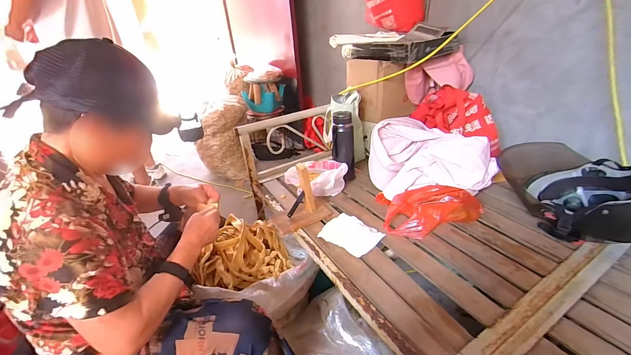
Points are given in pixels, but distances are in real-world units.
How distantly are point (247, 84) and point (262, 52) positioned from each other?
1.312 feet

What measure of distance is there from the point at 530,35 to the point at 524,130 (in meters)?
0.307

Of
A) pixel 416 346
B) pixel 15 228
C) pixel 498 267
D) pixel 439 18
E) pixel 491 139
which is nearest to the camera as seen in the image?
pixel 15 228

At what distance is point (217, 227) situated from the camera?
691mm

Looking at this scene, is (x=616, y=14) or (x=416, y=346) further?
(x=616, y=14)

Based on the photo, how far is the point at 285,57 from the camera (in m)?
2.152

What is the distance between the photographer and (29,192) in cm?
44.7

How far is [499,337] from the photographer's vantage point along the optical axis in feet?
1.856

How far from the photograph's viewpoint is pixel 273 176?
1.153 metres

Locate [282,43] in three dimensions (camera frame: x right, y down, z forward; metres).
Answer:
(-0.235, -0.941, 2.032)

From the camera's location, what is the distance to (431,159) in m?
0.849

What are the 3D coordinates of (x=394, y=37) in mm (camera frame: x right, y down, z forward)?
(295, -523, 1081)

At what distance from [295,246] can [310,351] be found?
0.984ft

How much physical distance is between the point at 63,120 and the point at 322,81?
1.664 metres

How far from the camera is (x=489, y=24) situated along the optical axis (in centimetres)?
100.6

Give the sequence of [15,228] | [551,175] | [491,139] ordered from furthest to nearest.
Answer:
[491,139] > [551,175] > [15,228]

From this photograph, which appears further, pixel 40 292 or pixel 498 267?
pixel 498 267

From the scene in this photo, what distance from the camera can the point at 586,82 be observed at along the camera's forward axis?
2.638 ft

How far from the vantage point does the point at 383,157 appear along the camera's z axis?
3.063 ft

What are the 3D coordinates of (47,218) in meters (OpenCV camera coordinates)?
(-0.400, 0.061, 0.431)

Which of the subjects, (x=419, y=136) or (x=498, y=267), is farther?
(x=419, y=136)

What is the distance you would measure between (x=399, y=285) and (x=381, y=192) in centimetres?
38.1

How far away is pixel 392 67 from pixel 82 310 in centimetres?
103.2
